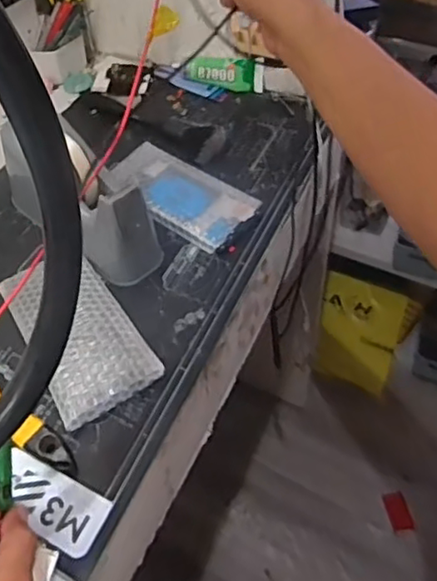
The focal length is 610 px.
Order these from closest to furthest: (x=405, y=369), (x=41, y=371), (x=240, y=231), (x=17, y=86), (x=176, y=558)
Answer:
(x=17, y=86) → (x=41, y=371) → (x=240, y=231) → (x=176, y=558) → (x=405, y=369)

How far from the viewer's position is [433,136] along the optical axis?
1.317 ft

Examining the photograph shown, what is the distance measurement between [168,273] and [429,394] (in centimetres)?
91.7

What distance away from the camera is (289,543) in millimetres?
1238

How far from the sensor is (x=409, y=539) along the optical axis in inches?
49.44

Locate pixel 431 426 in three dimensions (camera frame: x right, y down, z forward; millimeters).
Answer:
(415, 254, 1352)

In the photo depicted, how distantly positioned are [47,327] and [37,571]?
250mm

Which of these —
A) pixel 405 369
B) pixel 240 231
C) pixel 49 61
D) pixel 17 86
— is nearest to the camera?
pixel 17 86

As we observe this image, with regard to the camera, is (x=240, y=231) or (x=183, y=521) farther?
(x=183, y=521)

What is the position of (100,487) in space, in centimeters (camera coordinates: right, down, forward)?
(-9.1, 14.3, 49.4)

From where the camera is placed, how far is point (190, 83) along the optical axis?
0.81 metres

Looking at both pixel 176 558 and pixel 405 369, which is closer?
pixel 176 558

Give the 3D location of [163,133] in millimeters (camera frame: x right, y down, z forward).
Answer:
(-67, -192, 725)

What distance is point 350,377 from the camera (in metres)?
1.38

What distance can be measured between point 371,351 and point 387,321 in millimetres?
72

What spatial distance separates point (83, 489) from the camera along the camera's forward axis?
1.617ft

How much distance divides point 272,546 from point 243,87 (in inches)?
33.17

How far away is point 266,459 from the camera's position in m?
1.33

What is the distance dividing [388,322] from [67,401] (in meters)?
0.99

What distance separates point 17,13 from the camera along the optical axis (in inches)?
30.59

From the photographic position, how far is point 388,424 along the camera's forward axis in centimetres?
136.0

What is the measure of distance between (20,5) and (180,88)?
0.840 feet

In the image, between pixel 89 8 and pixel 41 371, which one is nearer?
pixel 41 371
